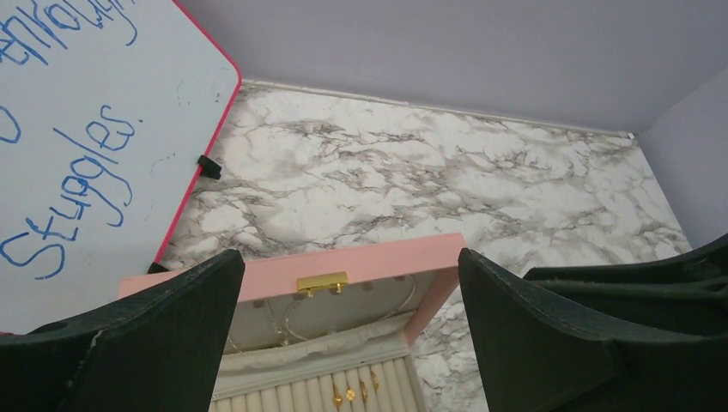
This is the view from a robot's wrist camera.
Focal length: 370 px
| depth reading for the gold clasp near column 323, row 281 | 23.9 cm |
| sensor-to-pixel column 93, row 367 distance | 6.6 cm |
| measured depth of pixel column 58, row 299 | 33.9 cm |
